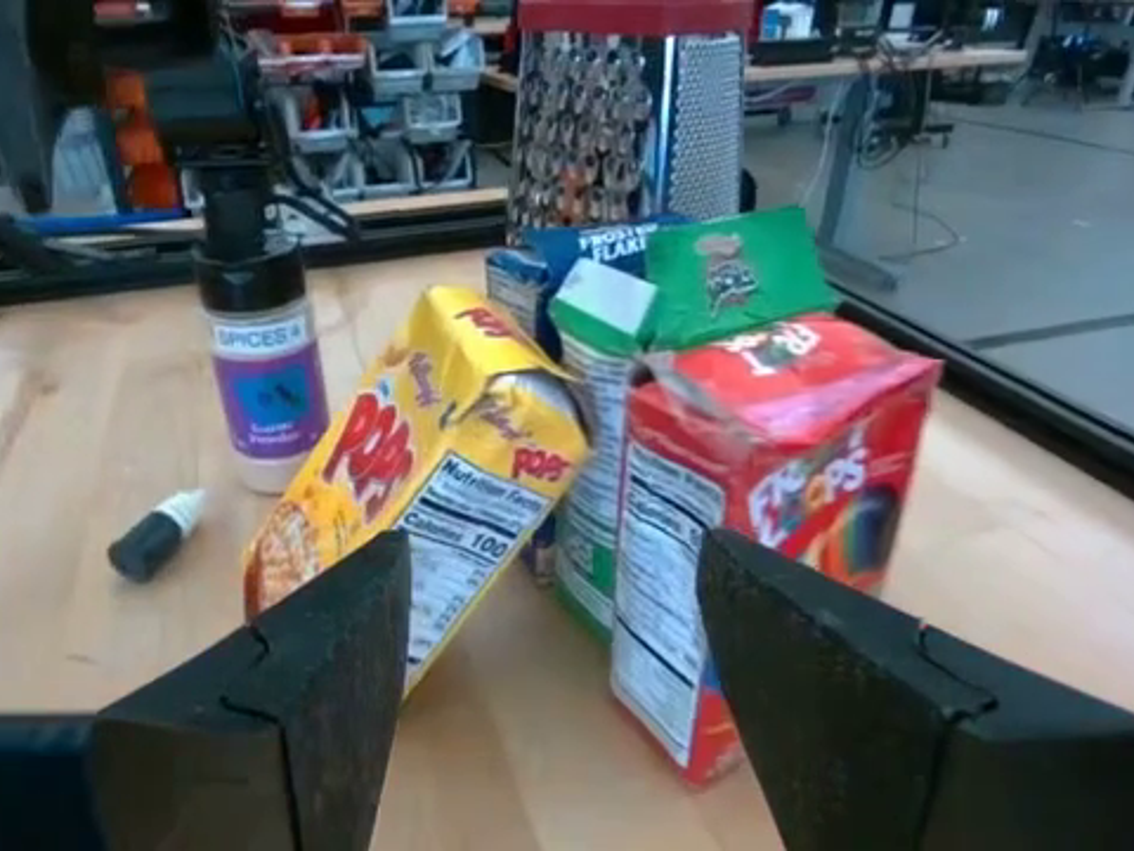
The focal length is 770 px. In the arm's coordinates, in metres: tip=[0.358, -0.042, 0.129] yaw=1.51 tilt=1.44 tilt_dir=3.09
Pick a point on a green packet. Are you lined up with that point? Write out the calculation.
Green packet: at (738, 268)
Going straight down, the gripper lands: below the picture
Gap right in the picture ≈ 0.062 m
Gap up in the picture ≈ 0.123 m
Picture right, in the arm's axes = (cos(yaw), sin(yaw)) = (cos(1.51), sin(1.51)) = (0.061, 0.998)
Picture up, in the arm's axes = (-sin(yaw), cos(yaw)) = (-0.998, 0.061)
Move = gap right × picture right + gap up × picture up = 0.062 × (0.061, 0.998) + 0.123 × (-0.998, 0.061) = (-0.119, 0.069) m
New position = tip + move = (0.358, -0.042) + (-0.119, 0.069) = (0.239, 0.027) m
Length of the move = √((-0.119)² + 0.069²) = 0.138 m
Lined up (within 0.02 m)? 0.138 ≥ 0.02, so no
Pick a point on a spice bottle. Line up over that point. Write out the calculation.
Spice bottle: at (256, 332)
Going straight down, the gripper lands: below the picture
Gap right in the picture ≈ -0.104 m
Gap up in the picture ≈ 0.203 m
Picture right, in the arm's axes = (cos(yaw), sin(yaw)) = (cos(1.51), sin(1.51)) = (0.061, 0.998)
Picture up, in the arm's axes = (-sin(yaw), cos(yaw)) = (-0.998, 0.061)
Move = gap right × picture right + gap up × picture up = -0.104 × (0.061, 0.998) + 0.203 × (-0.998, 0.061) = (-0.209, -0.091) m
New position = tip + move = (0.358, -0.042) + (-0.209, -0.091) = (0.149, -0.133) m
Length of the move = √((-0.209)² + (-0.091)²) = 0.228 m
Lined up already (within 0.02 m)? 0.228 ≥ 0.02, so no
